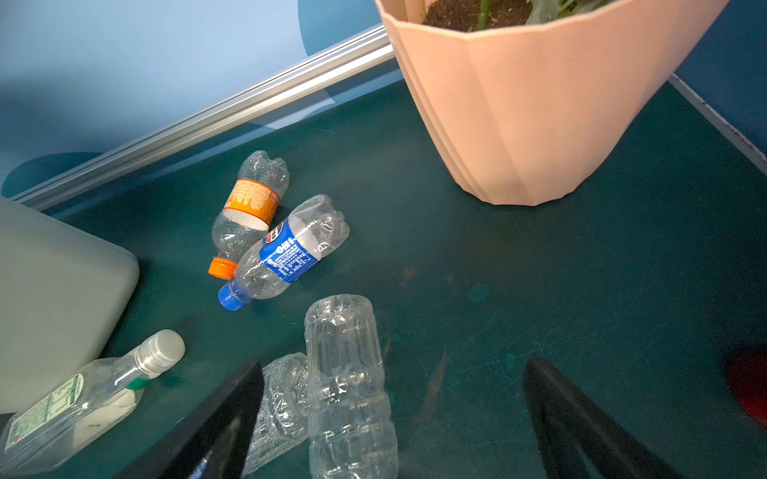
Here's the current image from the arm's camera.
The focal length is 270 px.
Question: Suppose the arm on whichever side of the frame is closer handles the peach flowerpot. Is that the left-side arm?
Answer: no

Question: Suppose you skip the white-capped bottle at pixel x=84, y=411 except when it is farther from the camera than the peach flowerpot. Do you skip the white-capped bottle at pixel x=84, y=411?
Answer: no

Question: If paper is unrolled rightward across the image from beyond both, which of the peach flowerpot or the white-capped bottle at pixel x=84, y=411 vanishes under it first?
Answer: the white-capped bottle

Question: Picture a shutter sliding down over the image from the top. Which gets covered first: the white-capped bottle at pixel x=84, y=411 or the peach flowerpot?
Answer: the peach flowerpot

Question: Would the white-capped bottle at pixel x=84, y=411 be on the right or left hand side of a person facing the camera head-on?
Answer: right

